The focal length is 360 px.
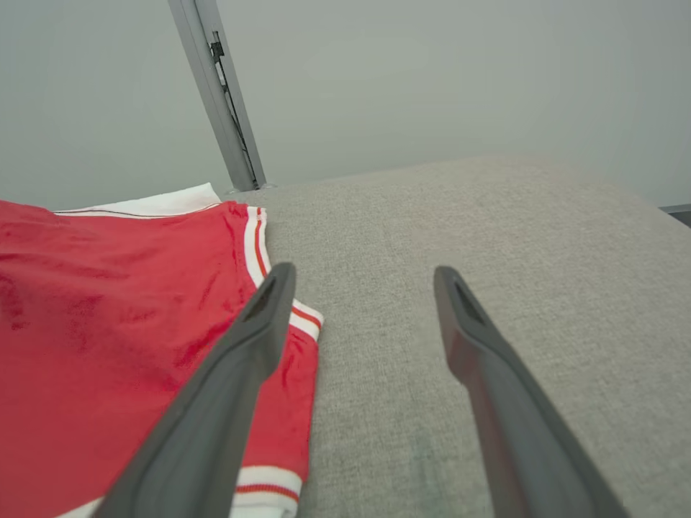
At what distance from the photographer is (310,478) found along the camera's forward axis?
14.2cm

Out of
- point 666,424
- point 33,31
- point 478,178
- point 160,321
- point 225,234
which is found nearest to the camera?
point 666,424

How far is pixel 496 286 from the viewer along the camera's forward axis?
0.695 feet

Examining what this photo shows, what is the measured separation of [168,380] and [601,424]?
19.8 centimetres

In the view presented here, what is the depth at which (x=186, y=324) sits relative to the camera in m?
0.21

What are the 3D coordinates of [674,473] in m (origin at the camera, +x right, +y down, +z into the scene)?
(0.124, 0.081, 0.120)

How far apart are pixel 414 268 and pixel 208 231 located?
0.16m

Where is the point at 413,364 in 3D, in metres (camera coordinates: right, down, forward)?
(0.034, 0.053, 0.176)

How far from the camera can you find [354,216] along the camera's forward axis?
1.002 ft

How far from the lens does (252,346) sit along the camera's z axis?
0.08m

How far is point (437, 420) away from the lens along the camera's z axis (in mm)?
151

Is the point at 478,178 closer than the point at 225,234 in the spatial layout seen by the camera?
No

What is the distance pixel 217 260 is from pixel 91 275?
0.07 m

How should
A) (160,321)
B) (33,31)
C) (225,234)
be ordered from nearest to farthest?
(160,321)
(225,234)
(33,31)

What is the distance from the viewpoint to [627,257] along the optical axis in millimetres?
218

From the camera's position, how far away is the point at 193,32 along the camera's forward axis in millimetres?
532

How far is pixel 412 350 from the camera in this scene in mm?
183

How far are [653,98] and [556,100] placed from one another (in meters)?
0.20

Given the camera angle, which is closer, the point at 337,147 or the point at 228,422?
the point at 228,422

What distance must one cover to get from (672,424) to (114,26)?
0.73 metres

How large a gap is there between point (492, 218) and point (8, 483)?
0.32 meters

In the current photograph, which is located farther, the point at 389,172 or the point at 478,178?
the point at 389,172

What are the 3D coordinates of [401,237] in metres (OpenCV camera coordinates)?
(0.043, -0.016, 0.268)
